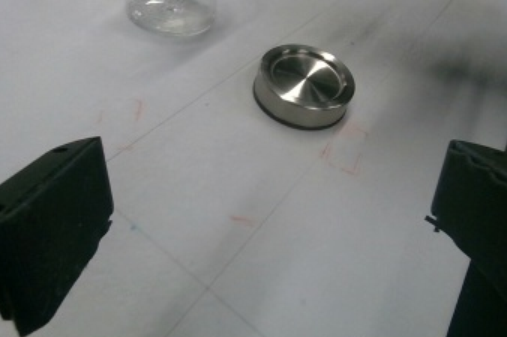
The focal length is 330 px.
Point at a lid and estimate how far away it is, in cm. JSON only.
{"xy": [303, 86], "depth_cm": 22.6}
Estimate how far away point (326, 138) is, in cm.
22.6
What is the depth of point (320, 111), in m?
0.217
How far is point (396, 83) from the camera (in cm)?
27.6
